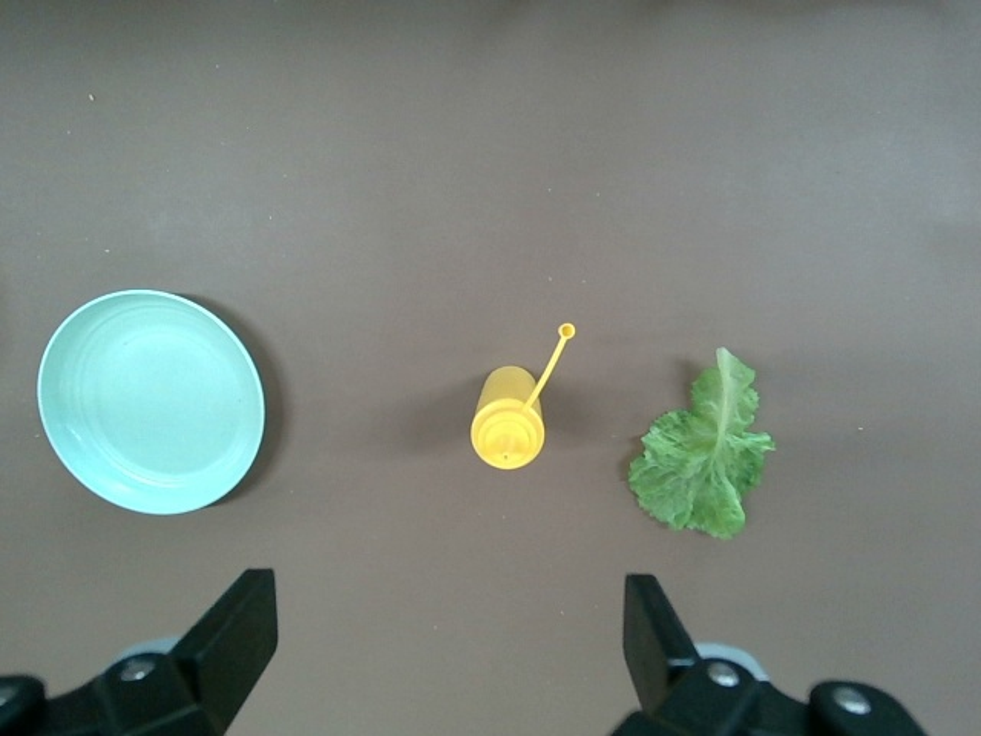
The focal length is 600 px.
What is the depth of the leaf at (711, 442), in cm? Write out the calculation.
Physical size ~ 15.7 cm
Edges: (671, 528), (747, 367)
Size in the image = sqrt((747 - 671)**2 + (528 - 367)**2) = 178 px
Distance from the camera = focal length * physical size / size in the image = 600 * 15.7 / 178 = 52.9 cm
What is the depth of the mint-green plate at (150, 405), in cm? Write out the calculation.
Physical size ~ 19.5 cm
Edges: (39, 401), (262, 401)
Size in the image = 262 - 39 = 223 px
Distance from the camera = focal length * physical size / size in the image = 600 * 19.5 / 223 = 52.5 cm
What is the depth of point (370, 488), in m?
0.54
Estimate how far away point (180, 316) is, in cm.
50.8
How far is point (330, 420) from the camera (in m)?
0.53
